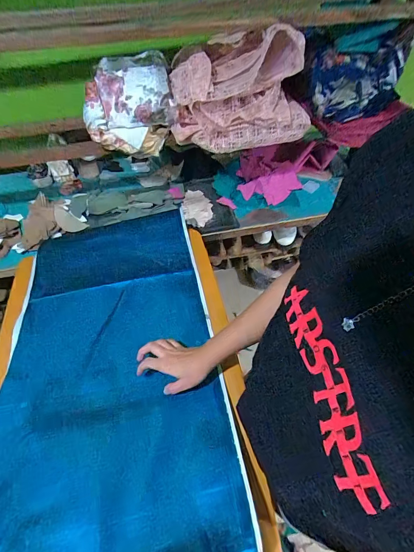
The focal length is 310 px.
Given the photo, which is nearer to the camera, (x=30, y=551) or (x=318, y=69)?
(x=30, y=551)

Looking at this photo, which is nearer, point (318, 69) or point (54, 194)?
point (318, 69)

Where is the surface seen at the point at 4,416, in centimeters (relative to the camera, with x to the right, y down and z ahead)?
(-36.8, 25.5, 55.5)

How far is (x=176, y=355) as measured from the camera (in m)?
0.534

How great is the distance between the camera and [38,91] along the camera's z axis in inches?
37.48

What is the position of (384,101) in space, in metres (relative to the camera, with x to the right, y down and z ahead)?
(0.417, -0.411, 0.718)

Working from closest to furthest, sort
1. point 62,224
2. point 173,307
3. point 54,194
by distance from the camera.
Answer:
point 173,307 → point 62,224 → point 54,194

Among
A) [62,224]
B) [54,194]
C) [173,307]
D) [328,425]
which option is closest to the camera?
[328,425]

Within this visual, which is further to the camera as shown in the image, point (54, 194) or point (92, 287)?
point (54, 194)

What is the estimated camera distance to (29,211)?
35.77 inches

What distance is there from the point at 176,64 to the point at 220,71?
11.7 cm

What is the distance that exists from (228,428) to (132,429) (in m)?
0.167

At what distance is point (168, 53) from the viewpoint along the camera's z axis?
2.301 ft

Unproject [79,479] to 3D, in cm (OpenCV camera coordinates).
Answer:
(-19.9, 31.7, 47.5)

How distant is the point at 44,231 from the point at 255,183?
67.3 centimetres

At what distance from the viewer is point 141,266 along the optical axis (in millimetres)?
735

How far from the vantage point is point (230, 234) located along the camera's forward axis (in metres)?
0.975

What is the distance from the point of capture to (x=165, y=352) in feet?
1.800

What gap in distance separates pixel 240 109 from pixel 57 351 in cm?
66.8

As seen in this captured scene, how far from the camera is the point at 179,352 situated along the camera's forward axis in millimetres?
544

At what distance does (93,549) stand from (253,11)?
0.982 meters

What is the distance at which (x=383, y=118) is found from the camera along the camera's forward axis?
2.440 feet

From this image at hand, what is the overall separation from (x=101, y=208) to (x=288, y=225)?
1.981 ft
